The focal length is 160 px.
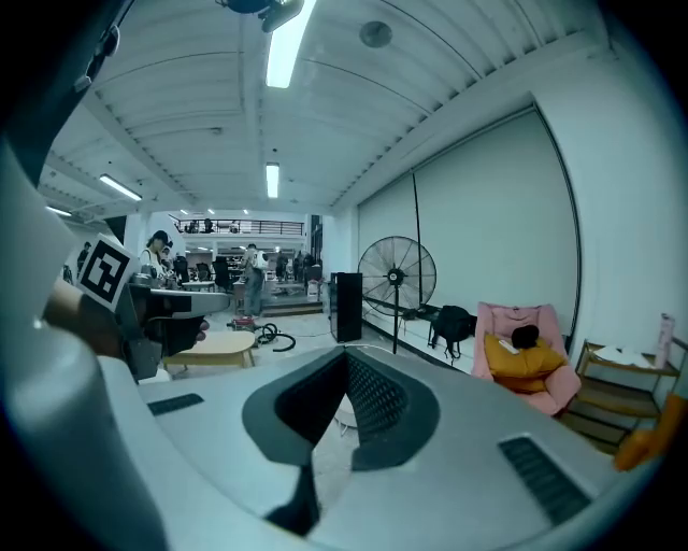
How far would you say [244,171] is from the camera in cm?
251.8

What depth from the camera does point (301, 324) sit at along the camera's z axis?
317.2cm

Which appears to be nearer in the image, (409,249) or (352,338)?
(409,249)

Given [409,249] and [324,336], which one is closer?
[409,249]

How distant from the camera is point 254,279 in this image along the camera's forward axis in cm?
321.9

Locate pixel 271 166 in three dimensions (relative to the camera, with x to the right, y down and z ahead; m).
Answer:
(-1.088, -1.509, 1.974)

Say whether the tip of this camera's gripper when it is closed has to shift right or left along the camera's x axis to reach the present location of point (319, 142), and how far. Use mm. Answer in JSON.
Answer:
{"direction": "left", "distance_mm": 393}

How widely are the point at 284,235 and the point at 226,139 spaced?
377.7cm

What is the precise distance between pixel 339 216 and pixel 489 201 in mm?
3671

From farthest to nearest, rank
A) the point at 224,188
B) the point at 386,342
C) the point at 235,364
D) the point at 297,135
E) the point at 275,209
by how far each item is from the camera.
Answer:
1. the point at 275,209
2. the point at 224,188
3. the point at 386,342
4. the point at 297,135
5. the point at 235,364

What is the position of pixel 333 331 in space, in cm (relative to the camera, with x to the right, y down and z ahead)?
(-22.3, 101.9, 261.0)

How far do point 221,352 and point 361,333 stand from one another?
7.103 ft

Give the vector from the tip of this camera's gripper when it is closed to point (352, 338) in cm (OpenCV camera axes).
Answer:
(8.6, 102.2, 236.9)

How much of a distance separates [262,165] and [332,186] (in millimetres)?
1585

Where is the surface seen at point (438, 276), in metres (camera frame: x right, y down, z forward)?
(1.148, 0.062, 1.891)

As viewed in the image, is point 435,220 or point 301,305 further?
point 301,305

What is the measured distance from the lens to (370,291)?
66.05 inches

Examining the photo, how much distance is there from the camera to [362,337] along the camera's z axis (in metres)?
2.593

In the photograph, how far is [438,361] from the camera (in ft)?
5.311

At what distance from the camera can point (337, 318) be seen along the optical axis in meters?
2.381

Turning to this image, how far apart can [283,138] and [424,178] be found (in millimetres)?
2064

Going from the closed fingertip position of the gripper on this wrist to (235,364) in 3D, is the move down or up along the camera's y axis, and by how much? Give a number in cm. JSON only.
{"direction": "down", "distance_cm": 77.4}

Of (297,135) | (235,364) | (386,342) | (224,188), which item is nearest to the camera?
(235,364)

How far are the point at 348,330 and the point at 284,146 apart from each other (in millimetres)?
3014

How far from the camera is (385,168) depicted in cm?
233.1

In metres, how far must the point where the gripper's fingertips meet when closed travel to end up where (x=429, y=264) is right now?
1.549

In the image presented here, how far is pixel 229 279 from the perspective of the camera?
421.7 cm
